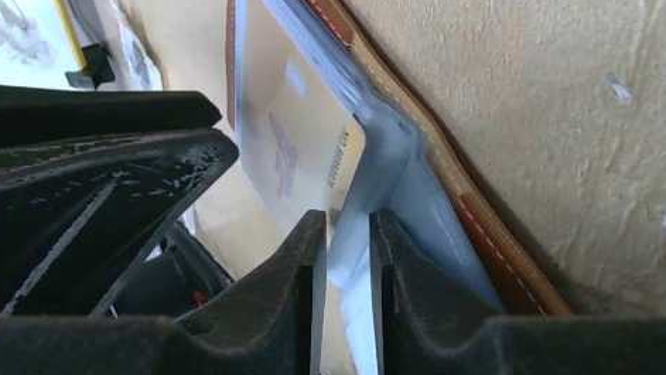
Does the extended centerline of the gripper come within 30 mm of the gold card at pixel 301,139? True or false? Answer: True.
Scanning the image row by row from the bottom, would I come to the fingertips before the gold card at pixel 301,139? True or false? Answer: True.
